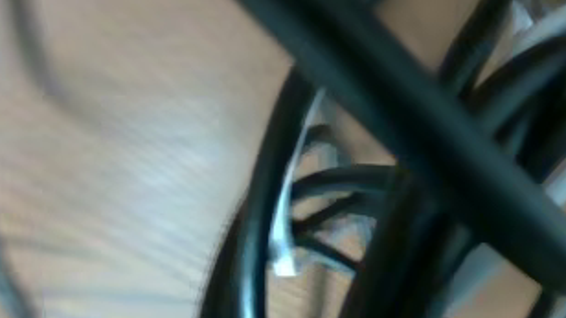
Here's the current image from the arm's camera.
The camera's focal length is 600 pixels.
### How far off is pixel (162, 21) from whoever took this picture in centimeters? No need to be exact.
14

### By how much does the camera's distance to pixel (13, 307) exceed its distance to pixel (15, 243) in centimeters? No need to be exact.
5

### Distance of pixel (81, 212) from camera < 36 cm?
Yes.

